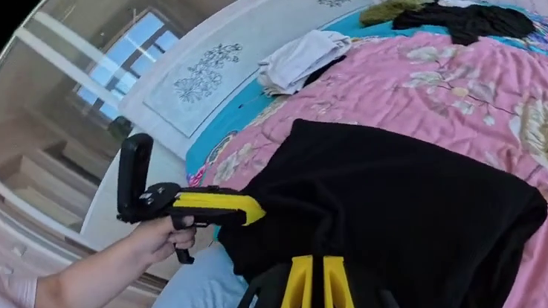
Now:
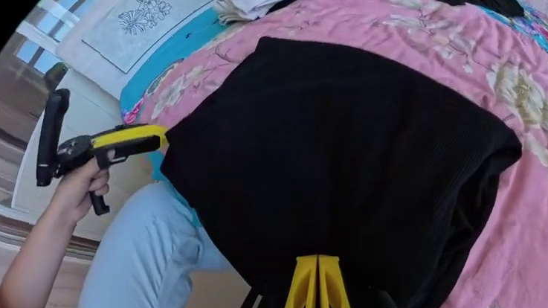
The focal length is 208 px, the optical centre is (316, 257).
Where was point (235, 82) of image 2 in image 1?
[276, 164]
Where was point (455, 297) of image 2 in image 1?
out of view
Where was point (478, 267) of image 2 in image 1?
out of view
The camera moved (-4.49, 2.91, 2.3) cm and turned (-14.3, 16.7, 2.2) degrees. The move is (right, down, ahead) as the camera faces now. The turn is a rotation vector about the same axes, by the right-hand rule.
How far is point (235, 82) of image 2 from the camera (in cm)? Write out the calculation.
Same point in image 1: (276, 164)
Lens distortion: too large to triangulate
Depth ≈ 24.3 cm
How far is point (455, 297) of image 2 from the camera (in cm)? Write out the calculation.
Same point in image 1: out of view, so can't triangulate
Depth ≈ 15.8 cm
